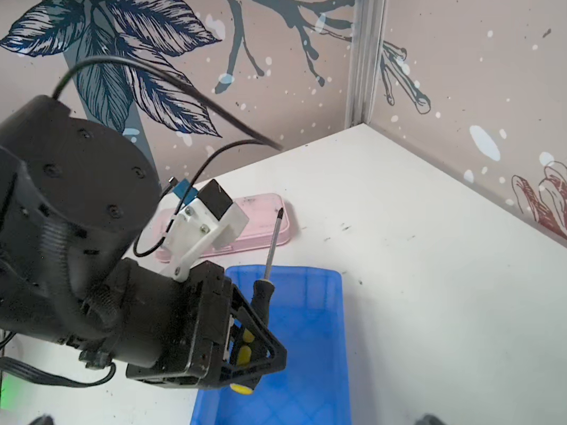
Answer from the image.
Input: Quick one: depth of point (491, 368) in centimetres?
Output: 39.8
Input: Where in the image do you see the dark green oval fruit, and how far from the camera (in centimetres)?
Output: Dark green oval fruit not visible
